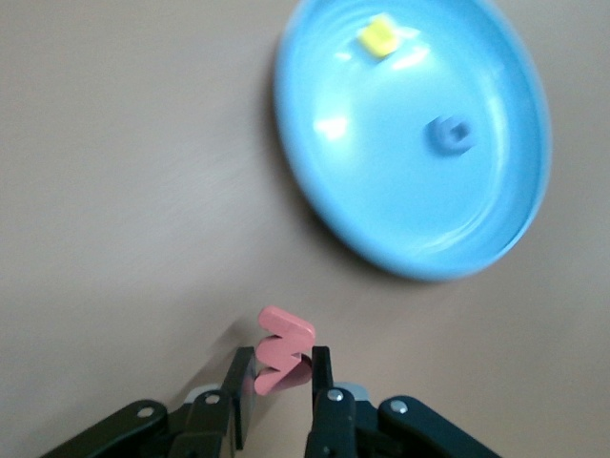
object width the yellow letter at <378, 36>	0.02 m
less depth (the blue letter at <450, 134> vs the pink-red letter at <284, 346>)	The pink-red letter
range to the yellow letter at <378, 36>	0.23 m
